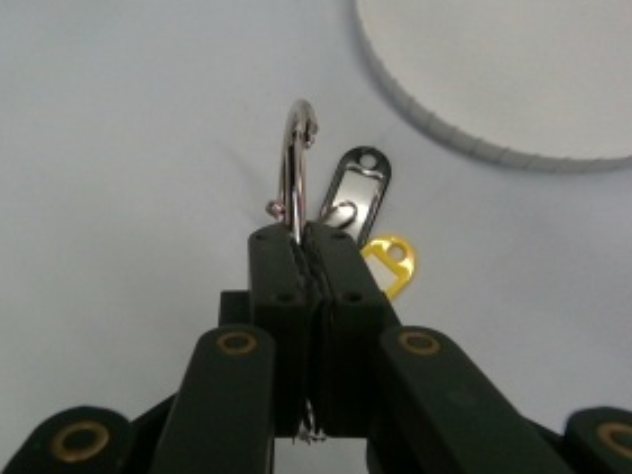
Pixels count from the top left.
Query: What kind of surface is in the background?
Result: A plain, pale grey or white surface
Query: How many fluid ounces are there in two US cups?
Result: There are 16 US fluid ounces in two US cups.
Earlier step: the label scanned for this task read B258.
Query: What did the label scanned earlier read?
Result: B258
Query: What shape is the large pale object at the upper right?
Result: Round, like a disc
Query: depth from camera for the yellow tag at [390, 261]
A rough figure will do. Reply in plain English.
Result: About 201mm from the camera.
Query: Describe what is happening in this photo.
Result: A dark gripper with two jaws is holding a shiny metal clip or hook. A black tag and a yellow tag are beside the jaws, and part of a pale round object is visible at the upper right.
